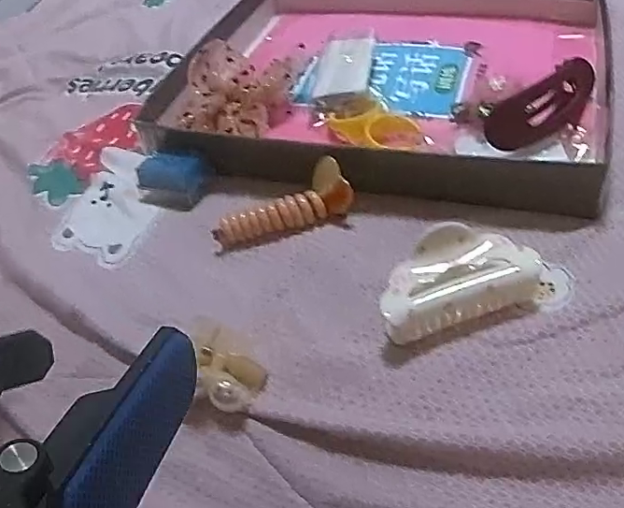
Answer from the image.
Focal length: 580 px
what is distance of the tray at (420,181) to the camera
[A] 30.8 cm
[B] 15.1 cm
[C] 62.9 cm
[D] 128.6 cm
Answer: A
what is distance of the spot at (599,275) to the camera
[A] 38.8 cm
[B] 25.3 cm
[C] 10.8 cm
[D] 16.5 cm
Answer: B
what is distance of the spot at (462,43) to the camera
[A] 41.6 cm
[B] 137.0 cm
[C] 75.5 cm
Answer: A
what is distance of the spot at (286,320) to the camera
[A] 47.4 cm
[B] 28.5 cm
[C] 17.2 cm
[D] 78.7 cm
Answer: B
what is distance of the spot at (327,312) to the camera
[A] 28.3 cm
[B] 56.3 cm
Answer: A
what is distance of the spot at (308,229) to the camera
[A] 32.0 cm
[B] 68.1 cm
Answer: A
